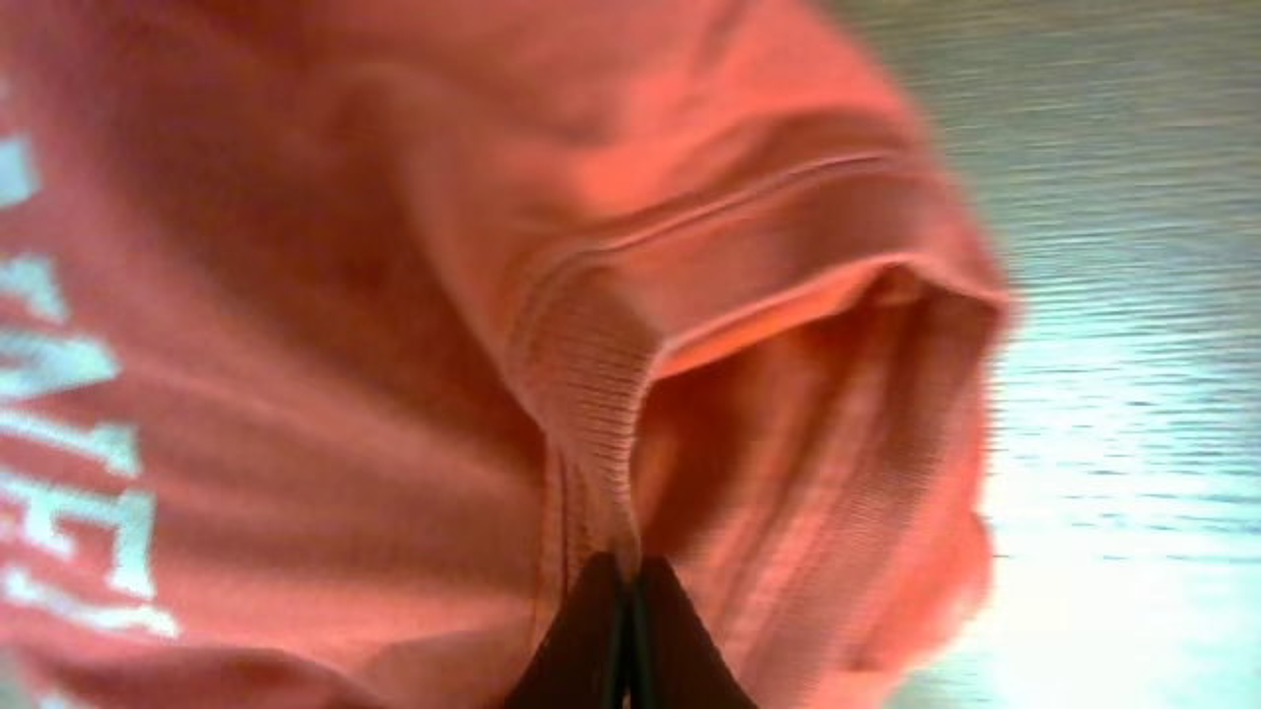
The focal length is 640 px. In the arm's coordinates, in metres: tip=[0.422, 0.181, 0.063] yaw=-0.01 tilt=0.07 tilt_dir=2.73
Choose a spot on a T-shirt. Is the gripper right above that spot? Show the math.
T-shirt: pixel (501, 284)
Where the gripper would land: (639, 432)
Error right in the image ≈ -0.028 m
Error up in the image ≈ 0.031 m
Image right, in the arm's axes = (cos(yaw), sin(yaw)) = (cos(-0.01), sin(-0.01)) = (1.000, -0.010)
Image up, in the arm's axes = (-sin(yaw), cos(yaw)) = (0.010, 1.000)
Move = error right · image right + error up · image up = -0.028 · (1.000, -0.010) + 0.031 · (0.010, 1.000) = (-0.028, 0.031) m
Target = tip + move = (0.422, 0.181) + (-0.028, 0.031) = (0.394, 0.212) m
Length of the move = √((-0.028)² + 0.031²) = 0.042 m
Lined up (within 0.02 m)? 0.042 ≥ 0.02, so no
